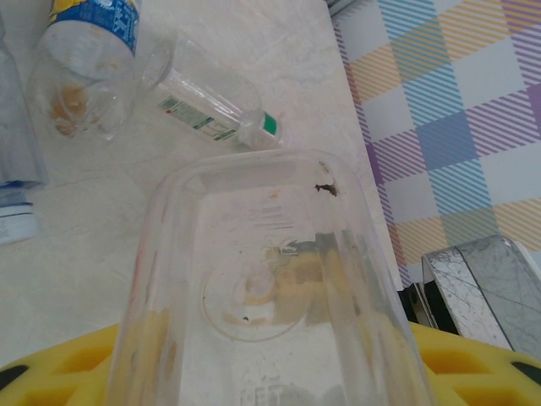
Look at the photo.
please estimate depth for the green-capped bottle located at (215, 114)
(A) 81.6 centimetres (B) 29.6 centimetres (C) 49.2 centimetres (D) 135.4 centimetres
Answer: B
How much distance separates the camera from the blue-labelled bottle located at (89, 51)?
(A) 21.0 centimetres (B) 4.6 centimetres (C) 7.7 centimetres (D) 12.7 centimetres
Answer: A
Which is the far one, pixel (312, 97) or pixel (60, 311)?
(A) pixel (312, 97) (B) pixel (60, 311)
Answer: A
Depth check: is pixel (373, 118) in front of pixel (301, 108) from the camera's point of view?
(A) Yes (B) No
Answer: B
